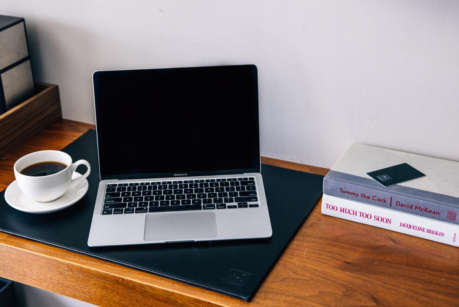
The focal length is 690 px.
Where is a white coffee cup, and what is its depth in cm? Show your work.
Position in the image: (48, 181)
Opposite edges: (16, 180), (90, 168)
Span in the image = sqrt((90 - 16)**2 + (180 - 168)**2) = 75 px
Physical span ~ 12.8 cm
Distance = focal length * physical span / span in the image = 690 * 12.8 / 75 = 117.8 cm
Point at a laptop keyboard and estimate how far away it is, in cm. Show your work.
Position in the image: (180, 196)
Opposite edges: (104, 199), (256, 192)
Span in the image = sqrt((256 - 104)**2 + (199 - 192)**2) = 152 px
Physical span ~ 26.4 cm
Distance = focal length * physical span / span in the image = 690 * 26.4 / 152 = 119.8 cm
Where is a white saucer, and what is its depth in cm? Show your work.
Position in the image: (46, 207)
Opposite edges: (6, 202), (87, 190)
Span in the image = sqrt((87 - 6)**2 + (202 - 190)**2) = 82 px
Physical span ~ 14.1 cm
Distance = focal length * physical span / span in the image = 690 * 14.1 / 82 = 118.6 cm
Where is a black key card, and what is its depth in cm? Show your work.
Position in the image: (395, 174)
Opposite edges: (366, 174), (424, 174)
Span in the image = 424 - 366 = 58 px
Physical span ~ 9.7 cm
Distance = focal length * physical span / span in the image = 690 * 9.7 / 58 = 115.4 cm
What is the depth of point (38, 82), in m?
1.490
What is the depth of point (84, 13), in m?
1.368
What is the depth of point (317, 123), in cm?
130.4
